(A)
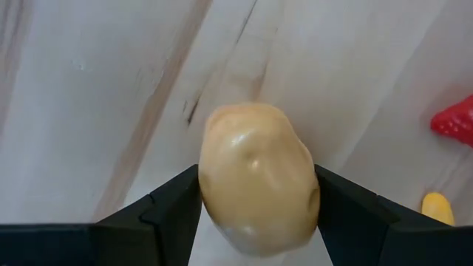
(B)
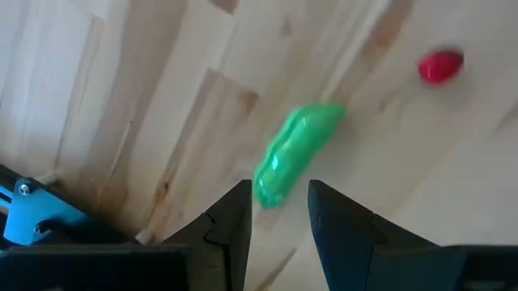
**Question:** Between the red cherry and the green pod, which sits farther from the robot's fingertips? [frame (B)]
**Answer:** the red cherry

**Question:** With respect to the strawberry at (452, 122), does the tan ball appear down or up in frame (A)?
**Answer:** down

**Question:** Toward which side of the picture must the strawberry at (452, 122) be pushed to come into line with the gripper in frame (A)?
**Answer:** left

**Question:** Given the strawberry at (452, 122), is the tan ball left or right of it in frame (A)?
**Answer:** left

